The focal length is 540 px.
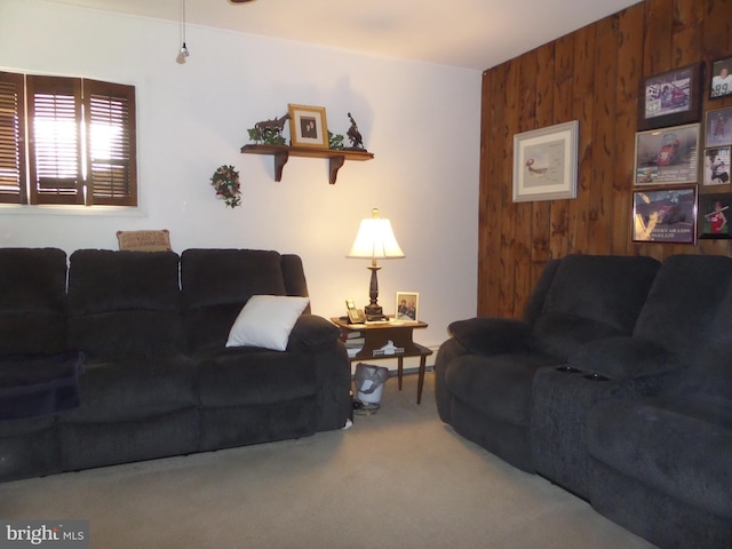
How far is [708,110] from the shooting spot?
2781 mm

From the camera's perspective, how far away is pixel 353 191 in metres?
4.07

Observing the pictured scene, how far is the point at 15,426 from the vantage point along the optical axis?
2.31 m

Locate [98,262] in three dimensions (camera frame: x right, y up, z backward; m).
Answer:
(-1.50, 0.07, -3.03)

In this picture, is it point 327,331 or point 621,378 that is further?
point 327,331

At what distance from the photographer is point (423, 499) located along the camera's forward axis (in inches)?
88.6

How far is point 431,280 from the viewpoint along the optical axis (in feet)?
14.4

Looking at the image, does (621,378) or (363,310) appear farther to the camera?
(363,310)

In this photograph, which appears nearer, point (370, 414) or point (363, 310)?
point (370, 414)

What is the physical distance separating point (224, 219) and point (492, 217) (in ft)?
6.90

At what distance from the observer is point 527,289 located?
398cm

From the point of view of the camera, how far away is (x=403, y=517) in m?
2.11

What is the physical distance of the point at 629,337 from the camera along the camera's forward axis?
8.17ft

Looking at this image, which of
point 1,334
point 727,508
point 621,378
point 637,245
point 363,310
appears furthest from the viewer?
point 363,310

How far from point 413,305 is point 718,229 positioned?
182 centimetres

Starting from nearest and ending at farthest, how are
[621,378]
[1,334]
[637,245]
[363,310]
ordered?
[621,378] < [1,334] < [637,245] < [363,310]

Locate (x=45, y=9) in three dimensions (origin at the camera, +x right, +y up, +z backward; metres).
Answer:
(-1.89, 1.56, -3.19)

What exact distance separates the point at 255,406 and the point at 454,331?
1.15m

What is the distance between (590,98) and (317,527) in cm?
299

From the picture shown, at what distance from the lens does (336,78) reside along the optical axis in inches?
156

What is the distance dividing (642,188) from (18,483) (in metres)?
3.49

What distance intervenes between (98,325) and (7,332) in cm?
41

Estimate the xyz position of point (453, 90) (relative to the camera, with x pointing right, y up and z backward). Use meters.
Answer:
(0.70, 1.48, -4.36)
